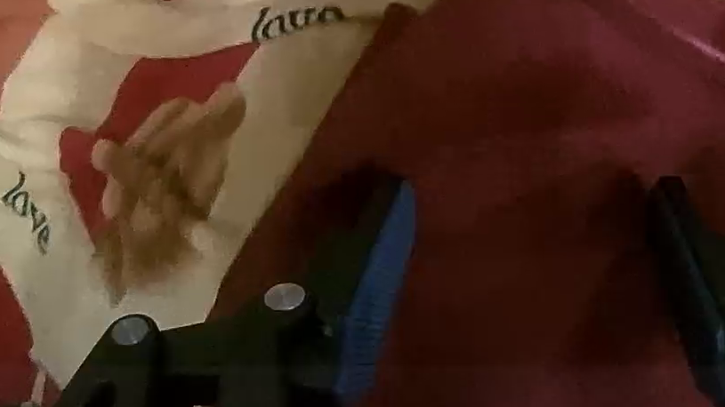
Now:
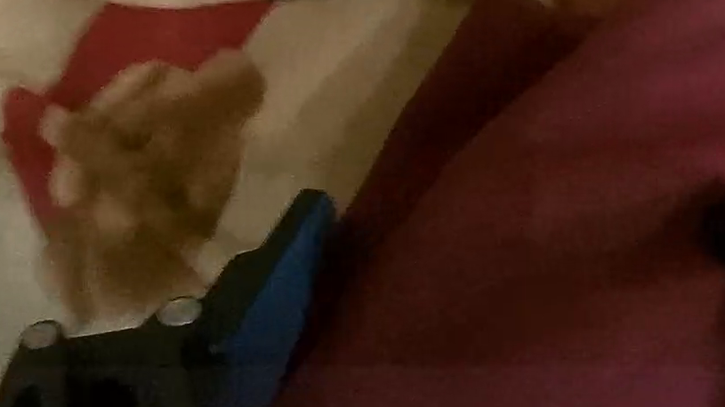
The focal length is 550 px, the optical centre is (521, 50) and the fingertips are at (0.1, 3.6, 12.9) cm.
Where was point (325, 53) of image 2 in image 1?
[290, 78]
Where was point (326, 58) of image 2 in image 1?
[291, 82]
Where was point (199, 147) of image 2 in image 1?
[200, 159]
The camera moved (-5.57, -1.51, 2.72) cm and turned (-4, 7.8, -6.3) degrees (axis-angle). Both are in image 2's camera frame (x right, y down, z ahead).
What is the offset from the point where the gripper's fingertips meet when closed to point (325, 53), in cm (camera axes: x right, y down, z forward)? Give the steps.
Match in image 1: (290, 78)
Lens distortion: too large to triangulate
Depth ≈ 15.5 cm
Right of the camera ≈ -5.8 cm
Down from the camera ≈ 0.1 cm
From the fingertips = (right, down, depth) - fingertips = (-5.8, 0.1, 15.5) - (0.1, 3.6, 12.9) = (-5.9, -3.5, 2.6) cm
Would closing now pinch that exact spot? no
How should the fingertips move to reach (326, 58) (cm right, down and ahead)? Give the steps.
Match in image 1: (291, 82)
Lens distortion: too large to triangulate
Depth ≈ 15.5 cm
Right of the camera ≈ -5.8 cm
Down from the camera ≈ 0.2 cm
From the fingertips = (right, down, depth) - fingertips = (-5.8, 0.2, 15.5) - (0.1, 3.6, 12.9) = (-5.9, -3.4, 2.6) cm
Would closing now pinch that exact spot? no
